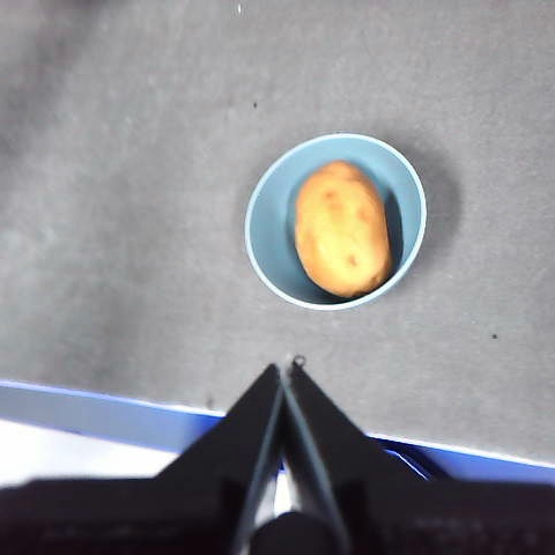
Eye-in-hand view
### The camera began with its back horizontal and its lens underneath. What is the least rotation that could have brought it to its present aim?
24°.

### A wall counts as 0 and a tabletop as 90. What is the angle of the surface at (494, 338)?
90°.

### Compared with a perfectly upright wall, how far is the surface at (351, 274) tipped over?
51°.

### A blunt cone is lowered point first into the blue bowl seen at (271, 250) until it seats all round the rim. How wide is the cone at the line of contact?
11.5 centimetres.

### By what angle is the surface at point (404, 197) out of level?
68°.

